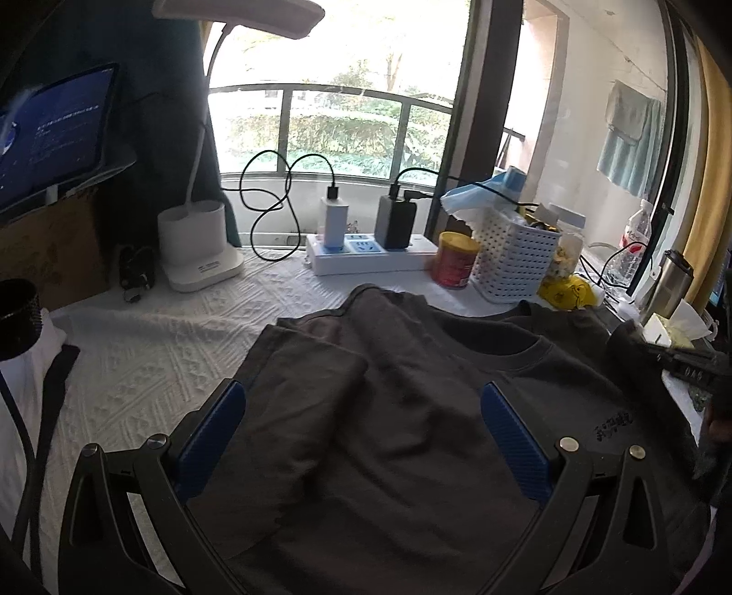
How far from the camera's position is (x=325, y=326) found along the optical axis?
254 mm

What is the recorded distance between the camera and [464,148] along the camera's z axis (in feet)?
1.24

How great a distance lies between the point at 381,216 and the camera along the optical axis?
1.183 feet

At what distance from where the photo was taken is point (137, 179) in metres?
0.24

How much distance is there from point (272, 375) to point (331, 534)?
0.12 meters

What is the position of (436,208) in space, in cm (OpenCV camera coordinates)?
(12.9, -17.1, 47.6)

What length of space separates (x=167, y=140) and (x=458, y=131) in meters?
0.42

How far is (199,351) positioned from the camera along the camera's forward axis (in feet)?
0.70

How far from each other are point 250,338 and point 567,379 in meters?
0.32

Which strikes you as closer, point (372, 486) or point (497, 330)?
point (372, 486)

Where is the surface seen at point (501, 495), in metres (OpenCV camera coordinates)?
(0.096, 0.135, 0.146)

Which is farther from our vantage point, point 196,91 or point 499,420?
point 196,91

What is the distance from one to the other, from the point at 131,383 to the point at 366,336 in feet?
0.71

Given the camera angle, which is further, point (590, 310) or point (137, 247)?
point (590, 310)

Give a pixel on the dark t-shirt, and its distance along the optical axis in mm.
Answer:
[411,412], 196 mm

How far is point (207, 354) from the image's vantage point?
214 millimetres

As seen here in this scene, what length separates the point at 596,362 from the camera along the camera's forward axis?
251 millimetres

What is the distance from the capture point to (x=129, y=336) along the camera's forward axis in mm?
201
